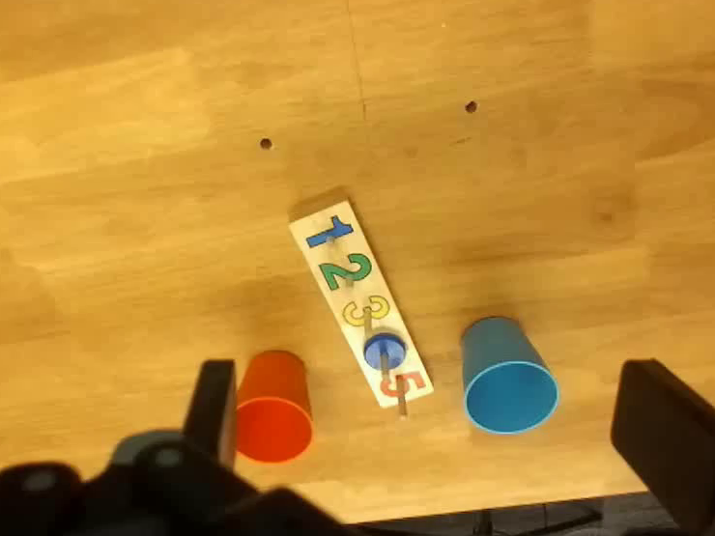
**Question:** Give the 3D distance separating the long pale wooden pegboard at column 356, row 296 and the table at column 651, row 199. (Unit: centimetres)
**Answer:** 24.9 cm

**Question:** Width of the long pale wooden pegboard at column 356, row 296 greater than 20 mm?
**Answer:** yes

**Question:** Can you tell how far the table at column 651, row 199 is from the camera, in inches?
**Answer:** 22.3 in

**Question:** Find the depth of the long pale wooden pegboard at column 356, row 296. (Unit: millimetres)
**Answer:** 612 mm

